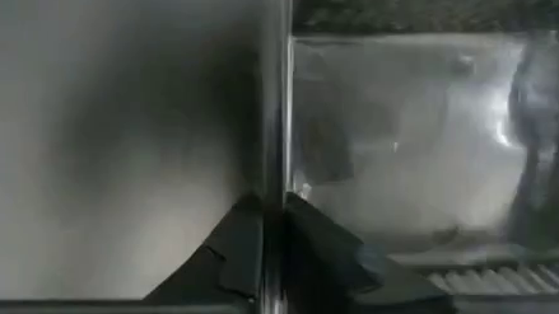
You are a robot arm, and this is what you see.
<question>Estimate the distance from the camera to the spot at pixel column 203, row 150. Report lengths in m.</question>
<answer>0.143</answer>
<question>what depth is the spot at pixel column 131, row 262 at
Report lengths in m.</question>
<answer>0.147</answer>
<question>In this photo, does the spot at pixel column 372, row 186 lie less than 0.07 meters from the point the shot was taken from? (yes/no)</question>
<answer>No</answer>
<question>Roughly how far is the spot at pixel column 246, row 32 from the spot at pixel column 131, row 262 in the actual scene (m)?</question>
<answer>0.091</answer>
<question>depth of the spot at pixel column 383, row 73
Report lengths in m.</question>
<answer>0.142</answer>
<question>How much distance separates the camera from the spot at pixel column 246, row 32 (m)?</question>
<answer>0.137</answer>
<question>I'd like to know the distance between the spot at pixel column 372, row 186 and the spot at pixel column 203, row 150. Report lengths in m.</question>
<answer>0.060</answer>
<question>Can you tell if the spot at pixel column 41, row 183 is more than 0.1 meters away from the camera? (yes/no)</question>
<answer>Yes</answer>
